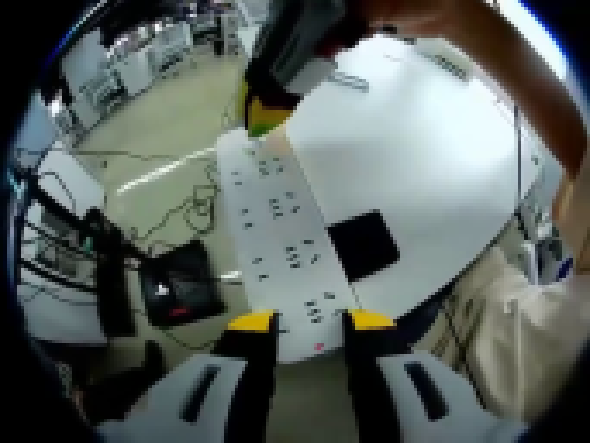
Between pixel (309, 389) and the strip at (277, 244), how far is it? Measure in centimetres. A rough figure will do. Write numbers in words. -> twenty-nine centimetres
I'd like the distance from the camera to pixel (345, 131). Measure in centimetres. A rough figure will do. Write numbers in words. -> twenty-two centimetres
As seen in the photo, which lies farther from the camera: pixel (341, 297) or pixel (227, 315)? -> pixel (227, 315)
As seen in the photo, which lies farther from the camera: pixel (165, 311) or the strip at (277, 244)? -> pixel (165, 311)
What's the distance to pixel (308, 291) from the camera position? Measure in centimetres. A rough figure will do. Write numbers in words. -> thirteen centimetres
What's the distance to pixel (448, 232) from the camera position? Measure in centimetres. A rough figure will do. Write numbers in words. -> seventeen centimetres
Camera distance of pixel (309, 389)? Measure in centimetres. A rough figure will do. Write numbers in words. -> twenty-four centimetres
